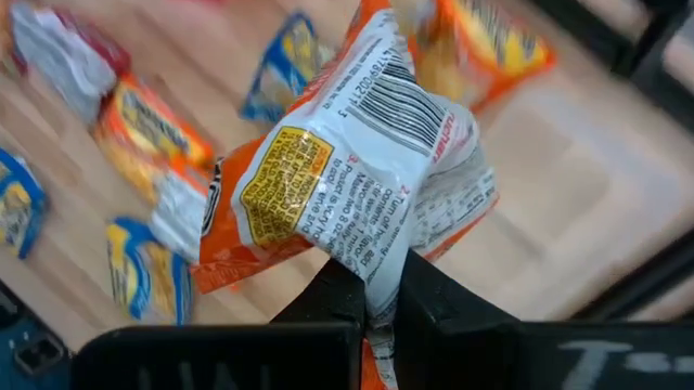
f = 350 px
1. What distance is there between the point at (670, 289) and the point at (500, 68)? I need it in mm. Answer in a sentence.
The distance is about 236 mm.
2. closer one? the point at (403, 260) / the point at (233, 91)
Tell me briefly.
Closer: the point at (403, 260)
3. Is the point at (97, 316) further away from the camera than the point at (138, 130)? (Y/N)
Y
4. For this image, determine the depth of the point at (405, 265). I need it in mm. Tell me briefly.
82 mm, roughly.
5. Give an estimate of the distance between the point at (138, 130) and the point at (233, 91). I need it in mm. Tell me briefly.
Estimated: 112 mm.
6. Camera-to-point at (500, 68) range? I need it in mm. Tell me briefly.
Roughly 262 mm from the viewpoint.
